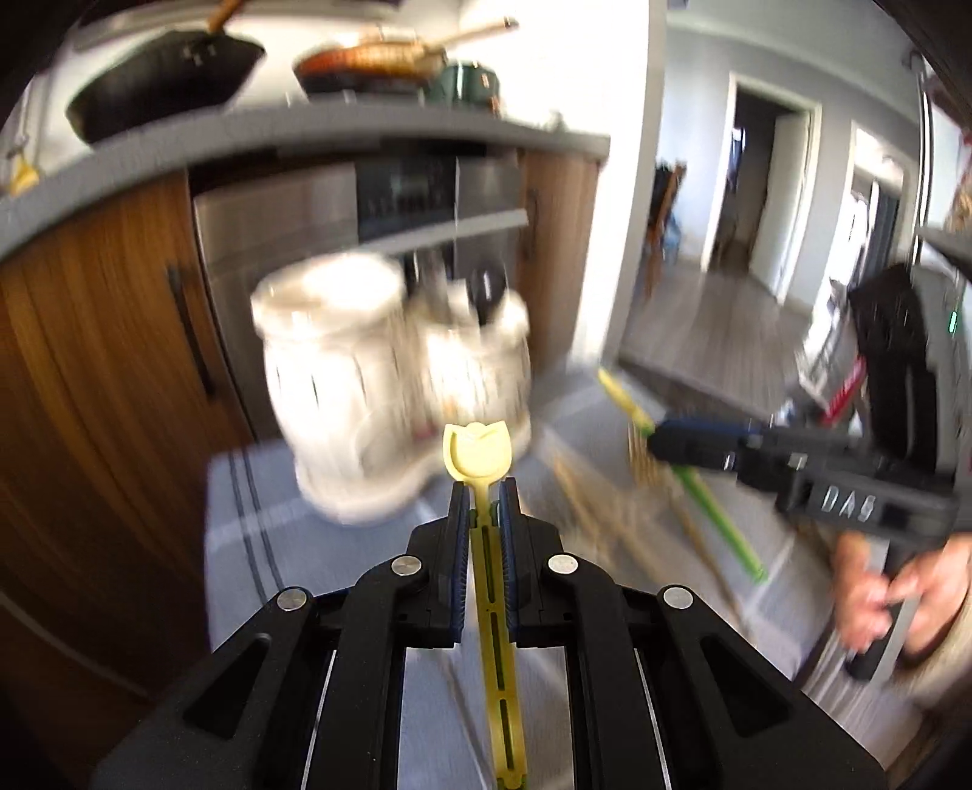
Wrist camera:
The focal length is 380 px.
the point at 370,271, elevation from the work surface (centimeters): 15.3
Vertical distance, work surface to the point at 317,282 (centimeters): 14.8
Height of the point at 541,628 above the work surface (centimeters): 14.4
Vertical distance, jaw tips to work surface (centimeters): 11.3
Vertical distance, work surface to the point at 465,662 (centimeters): 0.0
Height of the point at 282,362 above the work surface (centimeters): 12.9
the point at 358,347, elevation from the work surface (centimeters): 13.3
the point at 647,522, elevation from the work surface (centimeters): 0.0
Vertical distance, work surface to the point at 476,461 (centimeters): 12.5
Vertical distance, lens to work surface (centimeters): 22.0
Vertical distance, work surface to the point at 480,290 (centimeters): 12.6
